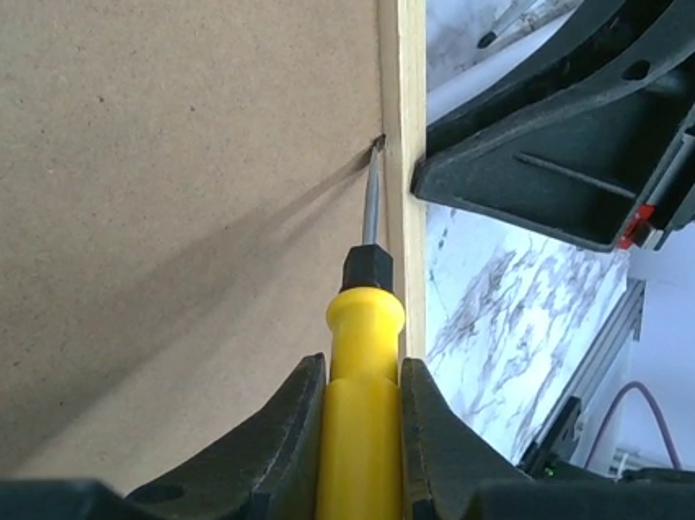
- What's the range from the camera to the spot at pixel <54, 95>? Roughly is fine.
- Looks like 123 mm.
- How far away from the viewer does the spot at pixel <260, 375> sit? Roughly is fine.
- The spot at pixel <260, 375> sits about 189 mm away.
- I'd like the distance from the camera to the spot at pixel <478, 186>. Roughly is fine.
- The spot at pixel <478, 186> sits about 219 mm away.
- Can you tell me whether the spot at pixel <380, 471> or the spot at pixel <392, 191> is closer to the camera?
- Going with the spot at pixel <380, 471>.
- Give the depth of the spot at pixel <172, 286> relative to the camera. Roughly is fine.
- That's 155 mm.
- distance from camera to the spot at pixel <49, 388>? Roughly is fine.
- Roughly 134 mm from the viewpoint.
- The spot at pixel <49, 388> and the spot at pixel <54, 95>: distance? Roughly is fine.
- Somewhere around 59 mm.
